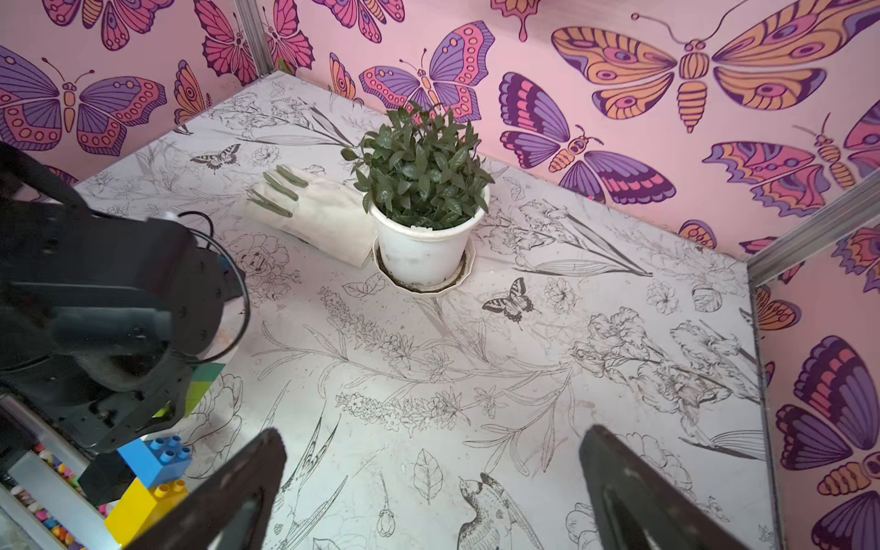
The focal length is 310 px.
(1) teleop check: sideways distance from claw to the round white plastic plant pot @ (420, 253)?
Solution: Left by 1.9 centimetres.
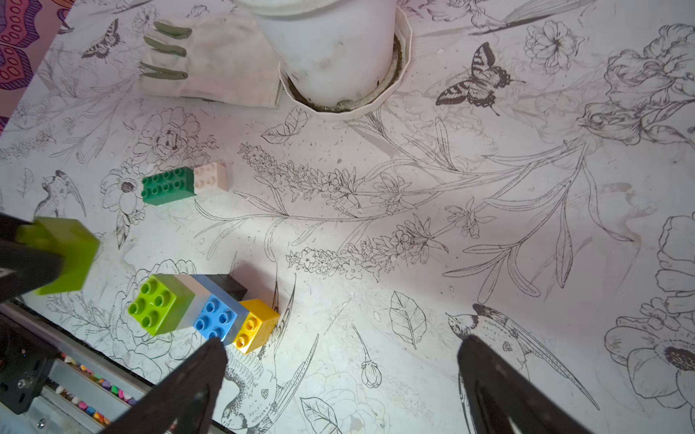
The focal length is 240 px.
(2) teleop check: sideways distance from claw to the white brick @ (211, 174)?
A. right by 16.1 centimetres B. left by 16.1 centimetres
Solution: B. left by 16.1 centimetres
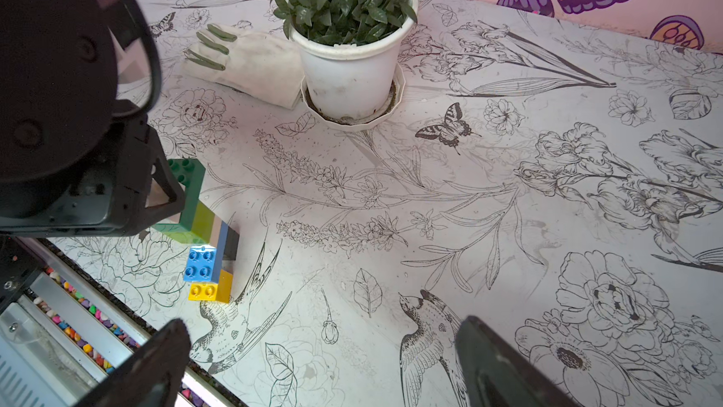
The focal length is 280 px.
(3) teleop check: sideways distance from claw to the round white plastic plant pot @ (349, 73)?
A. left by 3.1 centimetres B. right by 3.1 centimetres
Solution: B. right by 3.1 centimetres
